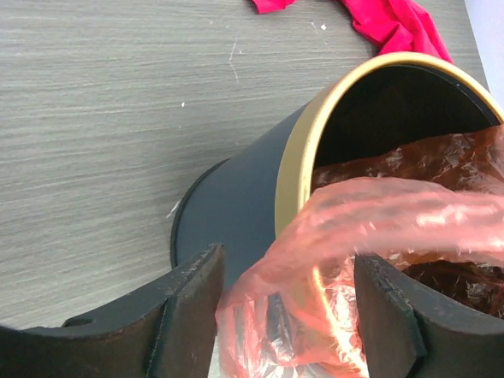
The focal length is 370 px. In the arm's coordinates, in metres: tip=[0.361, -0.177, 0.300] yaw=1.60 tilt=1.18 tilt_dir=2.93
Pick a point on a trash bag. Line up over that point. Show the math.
Trash bag: at (291, 316)
Going straight down, the gripper lands at: (265, 256)
Offset right in the image ≈ 0.016 m
Offset up in the image ≈ -0.027 m
Image right, in the arm's axes = (cos(yaw), sin(yaw)) = (cos(1.60), sin(1.60)) = (-0.029, 1.000)
Image up, in the arm's axes = (-sin(yaw), cos(yaw)) = (-1.000, -0.029)
Move = offset right × image right + offset up × image up = 0.016 × (-0.029, 1.000) + (-0.027) × (-1.000, -0.029) = (0.027, 0.017) m
Goal = tip + move = (0.361, -0.177) + (0.027, 0.017) = (0.388, -0.160) m
Length of the move = √(0.027² + 0.017²) = 0.032 m
Lined up before moving (within 0.02 m)? 0.032 ≥ 0.02, so no
